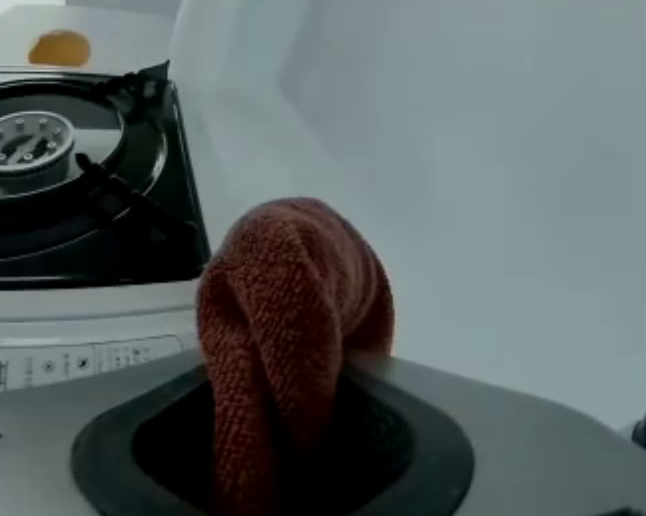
For my depth test, please say which of the stove at pixel <20, 186> and the cloth at pixel <290, 283> is the farther object. Answer in a sentence. The farther one is the stove.
For my depth test, please say which of the point at <18, 126> and the point at <491, 242> is the farther object. Answer in a sentence. The farther one is the point at <491, 242>.
For my depth test, please say which of the point at <70, 172> and the point at <146, 72> is the farther object. Answer in a sentence. The farther one is the point at <146, 72>.
For my depth test, please say which of the point at <210, 246> and the point at <310, 8> is the farther object. Answer in a sentence. The farther one is the point at <310, 8>.
The stove at pixel <20, 186> is how far from the point at <491, 242>? Give it in mm. Answer in a sentence. It's about 791 millimeters.
In this picture, how far from the camera is the point at <60, 40>? Give it in mm. Tell me briefly. 241 millimeters.
